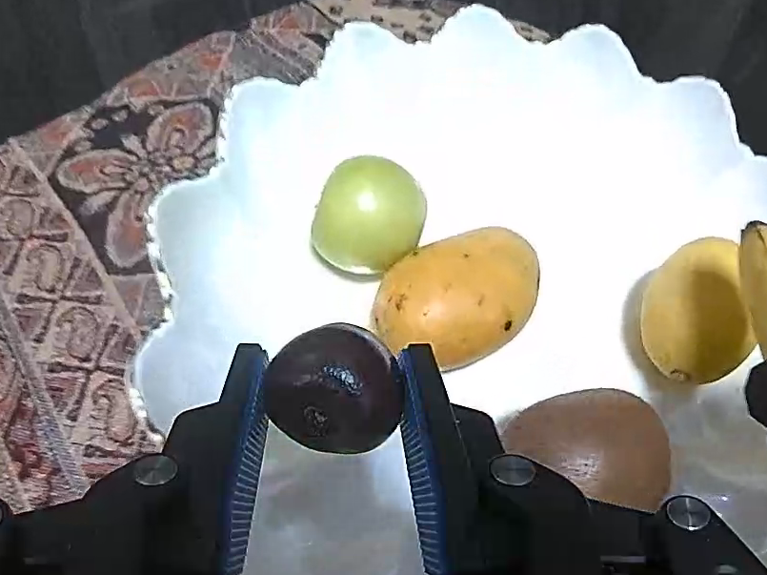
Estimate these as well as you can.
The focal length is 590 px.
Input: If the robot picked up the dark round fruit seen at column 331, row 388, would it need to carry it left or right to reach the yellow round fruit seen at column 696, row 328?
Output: right
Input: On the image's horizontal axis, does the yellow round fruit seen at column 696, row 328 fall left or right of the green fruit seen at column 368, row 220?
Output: right
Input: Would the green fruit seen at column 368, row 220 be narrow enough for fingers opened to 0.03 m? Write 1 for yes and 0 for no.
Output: 0
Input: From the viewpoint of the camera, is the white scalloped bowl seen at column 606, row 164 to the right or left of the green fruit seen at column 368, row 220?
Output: right
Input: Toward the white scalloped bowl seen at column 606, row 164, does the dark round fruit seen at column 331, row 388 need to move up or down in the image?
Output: up
